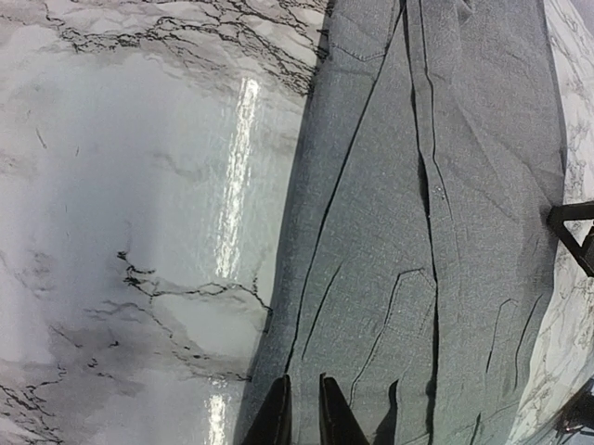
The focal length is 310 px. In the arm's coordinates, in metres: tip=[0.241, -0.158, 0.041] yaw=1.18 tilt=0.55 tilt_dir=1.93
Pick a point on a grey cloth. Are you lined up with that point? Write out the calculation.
Grey cloth: pixel (418, 246)
Where the gripper would land: (271, 350)
Error right in the picture ≈ 0.076 m
Error up in the picture ≈ 0.040 m
Picture right, in the arm's axes = (cos(yaw), sin(yaw)) = (cos(1.18), sin(1.18)) = (0.381, 0.925)
Picture up, in the arm's axes = (-sin(yaw), cos(yaw)) = (-0.925, 0.381)
Move = error right × picture right + error up × picture up = 0.076 × (0.381, 0.925) + 0.040 × (-0.925, 0.381) = (-0.008, 0.086) m
Goal = tip + move = (0.241, -0.158) + (-0.008, 0.086) = (0.233, -0.072) m
Length of the move = √((-0.008)² + 0.086²) = 0.086 m
Lined up (within 0.02 m)? 0.086 ≥ 0.02, so no
